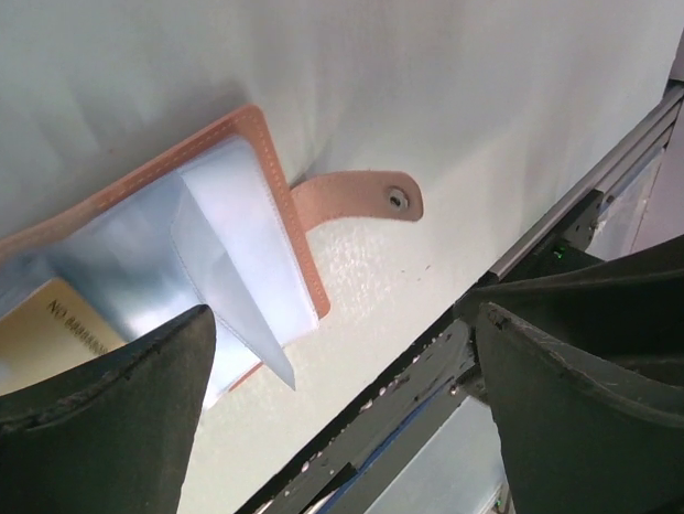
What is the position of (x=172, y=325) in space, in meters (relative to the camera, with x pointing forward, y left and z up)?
(0.122, 0.043, -0.018)

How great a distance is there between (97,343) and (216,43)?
0.094 m

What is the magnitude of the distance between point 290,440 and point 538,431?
18.6 centimetres

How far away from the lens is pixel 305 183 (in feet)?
0.613

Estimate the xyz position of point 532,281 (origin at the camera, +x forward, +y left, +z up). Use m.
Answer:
(0.177, -0.072, -0.009)

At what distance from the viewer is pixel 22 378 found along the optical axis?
0.404 ft

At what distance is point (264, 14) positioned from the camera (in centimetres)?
14.6

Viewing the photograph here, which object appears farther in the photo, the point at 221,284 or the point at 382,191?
the point at 382,191

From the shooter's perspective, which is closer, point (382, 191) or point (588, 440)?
point (588, 440)

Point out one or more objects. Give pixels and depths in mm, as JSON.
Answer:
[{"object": "tan credit card", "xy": [45, 332], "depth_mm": 124}]

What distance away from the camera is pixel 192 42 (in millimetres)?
135

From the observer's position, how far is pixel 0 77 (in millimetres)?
108

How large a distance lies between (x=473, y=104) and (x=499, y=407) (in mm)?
173

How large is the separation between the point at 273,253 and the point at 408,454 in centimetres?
26.7

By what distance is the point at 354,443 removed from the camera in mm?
311

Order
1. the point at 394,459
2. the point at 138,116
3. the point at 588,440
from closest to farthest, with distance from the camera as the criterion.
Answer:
the point at 588,440
the point at 138,116
the point at 394,459

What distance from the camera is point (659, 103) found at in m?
0.503

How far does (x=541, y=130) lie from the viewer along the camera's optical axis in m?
0.318
